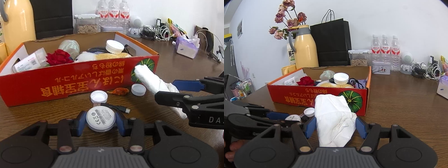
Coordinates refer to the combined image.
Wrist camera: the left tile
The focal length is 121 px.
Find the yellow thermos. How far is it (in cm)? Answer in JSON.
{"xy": [18, 19], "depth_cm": 30.6}
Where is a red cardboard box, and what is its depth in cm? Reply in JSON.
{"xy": [73, 79], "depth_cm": 19.4}
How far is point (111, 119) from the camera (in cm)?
14.3
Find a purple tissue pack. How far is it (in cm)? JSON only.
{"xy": [186, 47], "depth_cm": 43.5}
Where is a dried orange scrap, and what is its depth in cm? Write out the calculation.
Pixel: (120, 91)
Endpoints: (107, 91), (129, 91)
Size in pixels = 129 - 107 = 22 px
Physical size ~ 4.2 cm
Depth = focal length * physical size / size in pixels = 121 * 4.2 / 22 = 23.1 cm
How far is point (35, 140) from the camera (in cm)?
6.1
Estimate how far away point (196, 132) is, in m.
0.153
